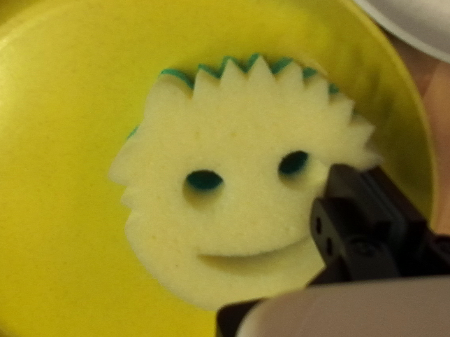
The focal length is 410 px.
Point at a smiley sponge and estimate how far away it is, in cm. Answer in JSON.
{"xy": [241, 142], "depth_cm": 14.7}
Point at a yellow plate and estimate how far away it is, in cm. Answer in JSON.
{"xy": [12, 235], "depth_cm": 21.0}
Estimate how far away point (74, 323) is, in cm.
23.6
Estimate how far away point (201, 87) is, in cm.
14.0
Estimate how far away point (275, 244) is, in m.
0.16
